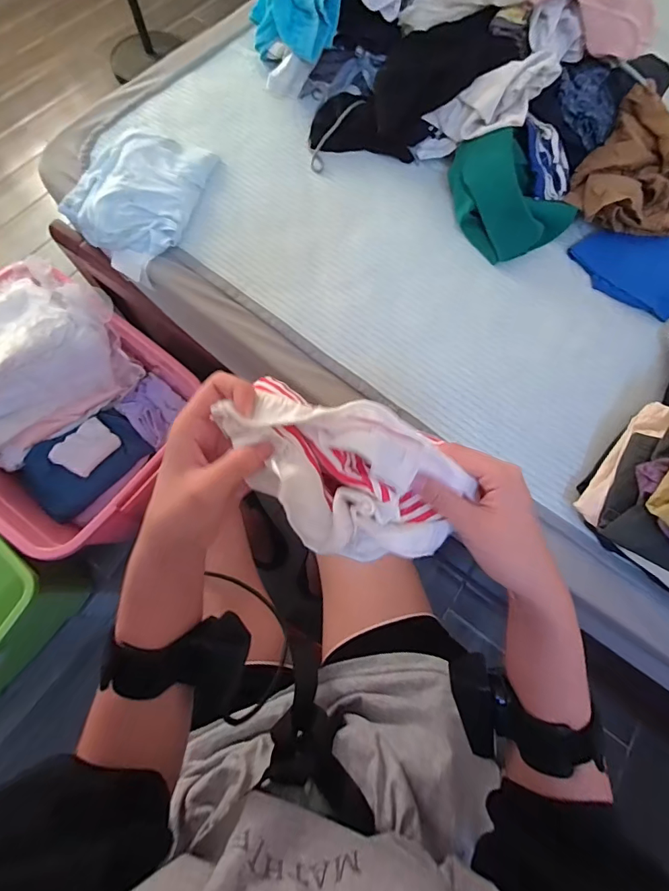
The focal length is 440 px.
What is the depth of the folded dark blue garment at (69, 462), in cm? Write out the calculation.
Opposite edges: (33, 500), (127, 419)
True size ≈ 26.0 cm
Size in pixels = √((127 − 33)² + (500 − 419)²) = 124 px
Depth = focal length × true size / size in pixels = 440 × 26.0 / 124 = 92.3 cm
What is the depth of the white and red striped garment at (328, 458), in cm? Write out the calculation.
Opposite edges: (260, 379), (431, 556)
True size ≈ 16.1 cm
Size in pixels = √((431 − 260)² + (556 − 379)²) = 246 px
Depth = focal length × true size / size in pixels = 440 × 16.1 / 246 = 28.8 cm
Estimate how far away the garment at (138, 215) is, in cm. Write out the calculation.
Opposite edges: (205, 149), (123, 274)
True size ≈ 23.0 cm
Size in pixels = √((205 − 123)² + (274 − 149)²) = 149 px
Depth = focal length × true size / size in pixels = 440 × 23.0 / 149 = 67.9 cm
